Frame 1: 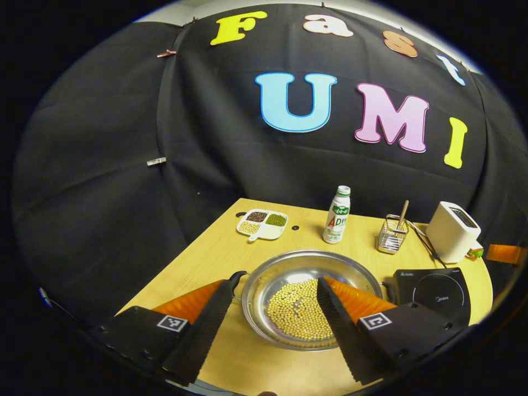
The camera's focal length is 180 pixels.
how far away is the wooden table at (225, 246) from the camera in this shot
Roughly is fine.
52 cm
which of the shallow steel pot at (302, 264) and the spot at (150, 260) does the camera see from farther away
the spot at (150, 260)
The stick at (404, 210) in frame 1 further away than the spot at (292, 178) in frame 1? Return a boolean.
false
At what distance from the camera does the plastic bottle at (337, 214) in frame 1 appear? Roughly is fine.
47 cm
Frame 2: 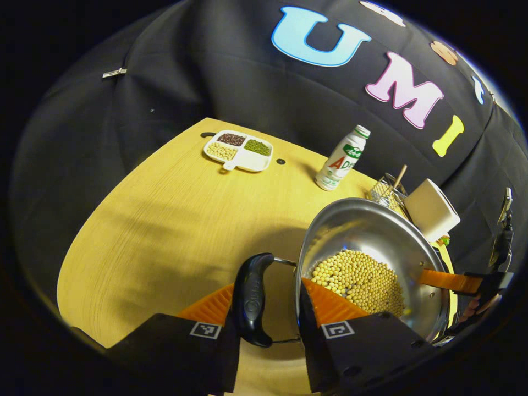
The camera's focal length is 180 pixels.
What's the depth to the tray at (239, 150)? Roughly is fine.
42 cm
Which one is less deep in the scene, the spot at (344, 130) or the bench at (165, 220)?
the bench at (165, 220)
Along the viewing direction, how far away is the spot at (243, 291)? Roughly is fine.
10 cm
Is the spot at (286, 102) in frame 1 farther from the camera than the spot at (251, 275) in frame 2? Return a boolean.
true
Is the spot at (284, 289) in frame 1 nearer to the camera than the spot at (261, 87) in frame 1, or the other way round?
the spot at (284, 289) in frame 1
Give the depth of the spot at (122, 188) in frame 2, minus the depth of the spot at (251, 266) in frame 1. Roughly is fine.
-20 cm
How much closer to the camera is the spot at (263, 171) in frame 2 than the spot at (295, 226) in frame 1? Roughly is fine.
21 cm
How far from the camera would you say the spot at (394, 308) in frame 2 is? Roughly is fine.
16 cm
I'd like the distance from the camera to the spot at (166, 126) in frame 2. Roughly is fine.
55 cm
